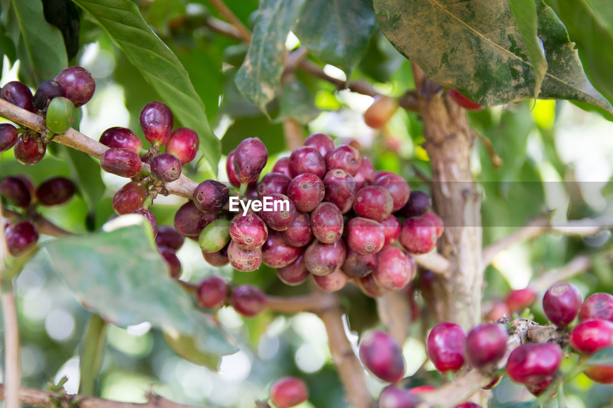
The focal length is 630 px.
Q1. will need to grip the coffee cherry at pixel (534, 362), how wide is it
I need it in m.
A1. About 0.012 m.

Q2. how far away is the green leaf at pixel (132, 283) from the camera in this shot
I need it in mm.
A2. The green leaf at pixel (132, 283) sits about 172 mm away.

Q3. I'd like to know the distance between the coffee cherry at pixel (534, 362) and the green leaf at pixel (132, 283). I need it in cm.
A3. Approximately 11.6 cm.

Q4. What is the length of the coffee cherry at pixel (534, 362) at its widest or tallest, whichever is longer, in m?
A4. It's about 0.017 m long.

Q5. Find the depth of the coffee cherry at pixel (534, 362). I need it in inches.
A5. Around 7.2 in.

